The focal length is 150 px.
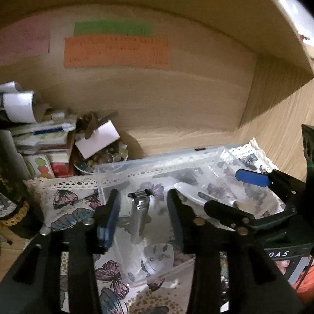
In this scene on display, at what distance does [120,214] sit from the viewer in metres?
0.220

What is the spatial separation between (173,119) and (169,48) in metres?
0.172

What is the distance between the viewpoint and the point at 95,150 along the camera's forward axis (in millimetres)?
235

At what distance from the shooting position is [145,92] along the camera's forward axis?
290 millimetres

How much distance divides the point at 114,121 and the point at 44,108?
151 millimetres

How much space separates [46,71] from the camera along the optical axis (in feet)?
0.581

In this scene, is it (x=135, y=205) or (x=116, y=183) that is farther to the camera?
(x=116, y=183)

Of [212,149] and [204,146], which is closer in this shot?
[212,149]

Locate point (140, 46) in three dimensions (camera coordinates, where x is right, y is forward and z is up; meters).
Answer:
(-0.026, 0.224, 0.208)

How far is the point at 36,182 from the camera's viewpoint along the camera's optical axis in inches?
6.52

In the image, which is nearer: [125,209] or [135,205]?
[135,205]

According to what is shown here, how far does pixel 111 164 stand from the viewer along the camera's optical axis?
0.204 metres

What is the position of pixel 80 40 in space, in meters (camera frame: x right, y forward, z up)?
(-0.127, 0.172, 0.204)

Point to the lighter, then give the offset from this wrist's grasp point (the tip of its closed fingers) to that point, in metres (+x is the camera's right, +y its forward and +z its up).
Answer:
(140, 214), offset (-0.003, 0.003, -0.021)

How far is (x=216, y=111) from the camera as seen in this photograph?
39.7cm

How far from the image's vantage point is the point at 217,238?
0.067 metres

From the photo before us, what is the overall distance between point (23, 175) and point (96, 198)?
0.127 metres

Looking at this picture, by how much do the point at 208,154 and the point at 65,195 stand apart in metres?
0.346
